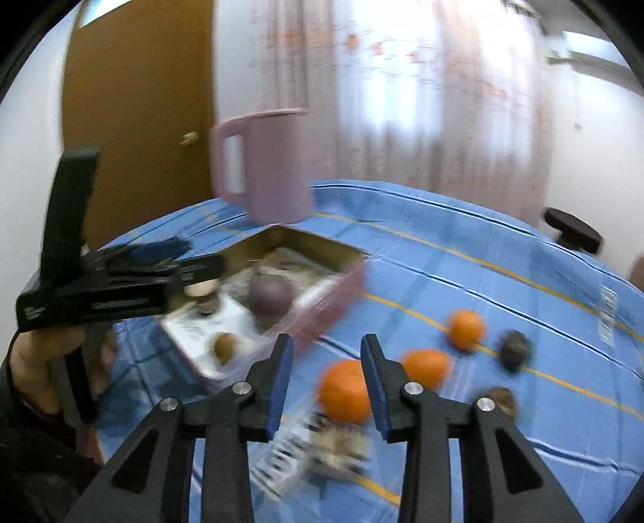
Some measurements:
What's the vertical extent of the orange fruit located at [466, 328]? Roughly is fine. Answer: It's 3 cm tall.
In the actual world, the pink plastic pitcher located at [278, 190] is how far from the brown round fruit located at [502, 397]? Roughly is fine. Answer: I'd say 43 cm.
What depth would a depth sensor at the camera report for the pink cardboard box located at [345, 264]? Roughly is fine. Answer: Depth: 29 cm.
